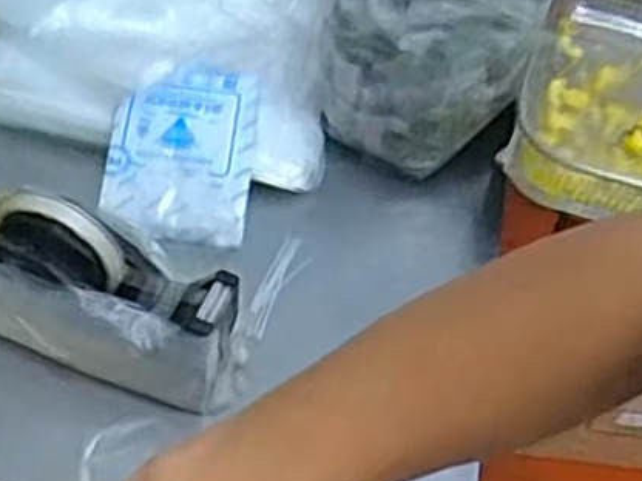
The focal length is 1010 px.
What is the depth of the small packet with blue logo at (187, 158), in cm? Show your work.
Opposite edges: (178, 67), (178, 244)
Actual size ≈ 13.3 cm
Apparent size = 244 - 67 = 177 px
Depth = focal length · actual size / apparent size = 1010 · 13.3 / 177 = 75.9 cm
